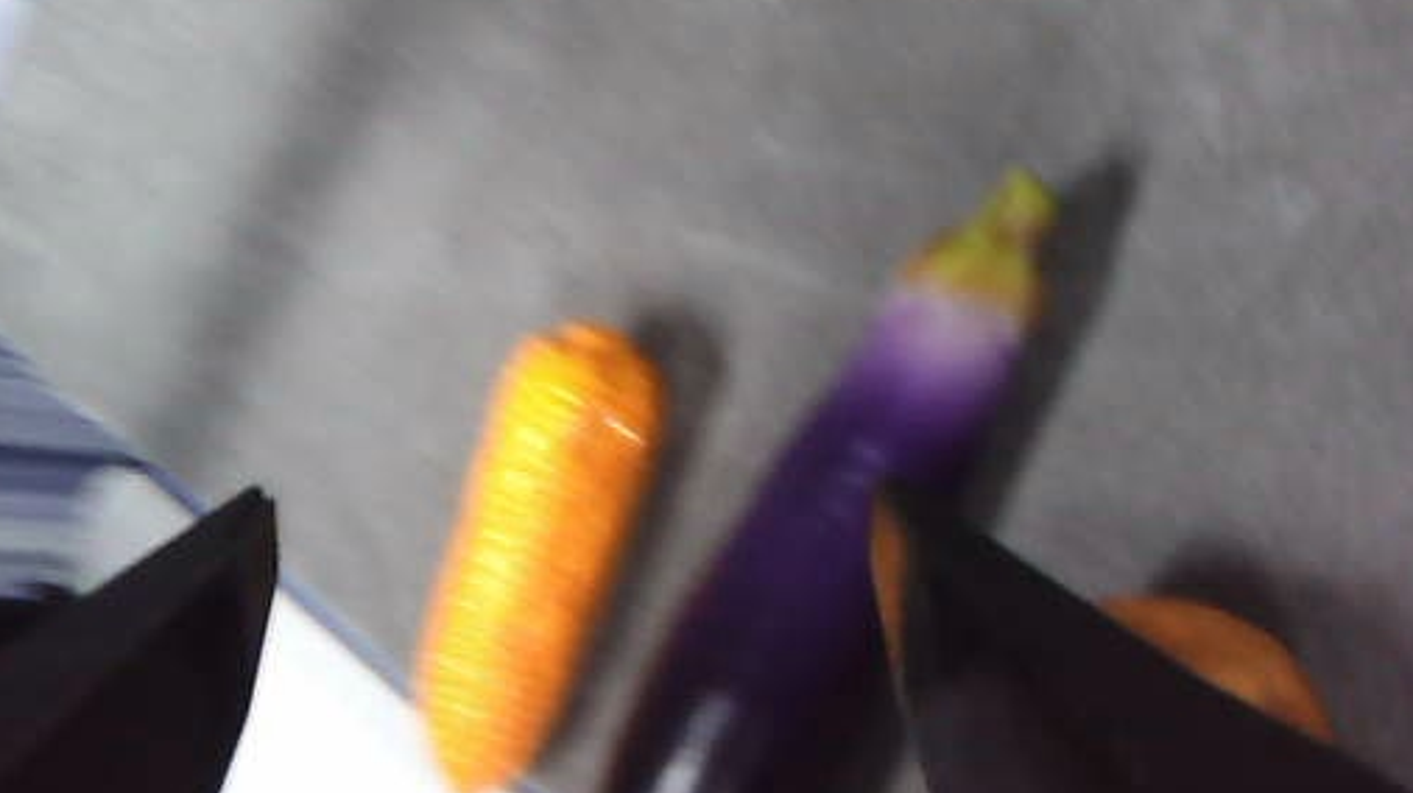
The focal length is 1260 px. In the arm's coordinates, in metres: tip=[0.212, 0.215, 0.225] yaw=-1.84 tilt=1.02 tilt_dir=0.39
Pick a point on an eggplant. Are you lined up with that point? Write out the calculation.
Eggplant: at (777, 632)
Going straight down, the gripper lands at: (1211, 622)
Offset right in the image ≈ -0.076 m
Offset up in the image ≈ -0.001 m
Image right, in the arm's axes = (cos(yaw), sin(yaw)) = (cos(-1.84), sin(-1.84)) = (-0.266, -0.964)
Image up, in the arm's axes = (-sin(yaw), cos(yaw)) = (0.964, -0.266)
Move = offset right * image right + offset up * image up = -0.076 * (-0.266, -0.964) + (-0.001) * (0.964, -0.266) = (0.019, 0.074) m
Goal = tip + move = (0.212, 0.215) + (0.019, 0.074) = (0.231, 0.289) m
Distance to move = sqrt(0.019^2 + 0.074^2) = 0.076 m
Lined up (within 0.02 m)? 0.076 >= 0.02, so no
